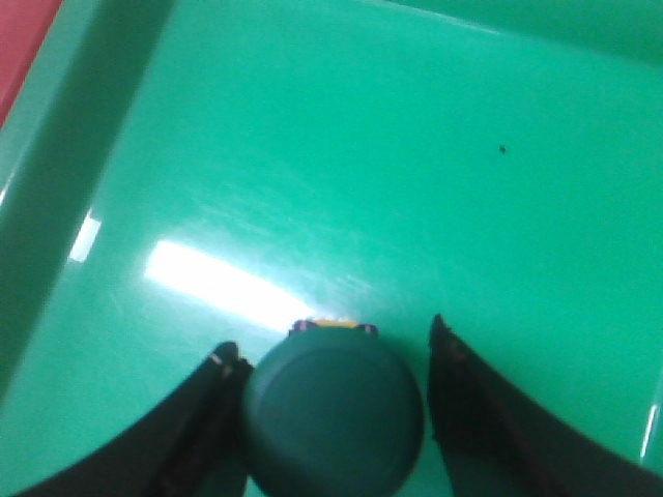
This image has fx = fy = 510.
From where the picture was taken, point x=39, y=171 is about 18 centimetres away.
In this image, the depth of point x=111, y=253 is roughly 19 centimetres.
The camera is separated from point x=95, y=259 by 19 centimetres.
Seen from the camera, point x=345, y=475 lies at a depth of 9 centimetres.
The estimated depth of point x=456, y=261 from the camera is 18 centimetres.
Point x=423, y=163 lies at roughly 19 centimetres from the camera.
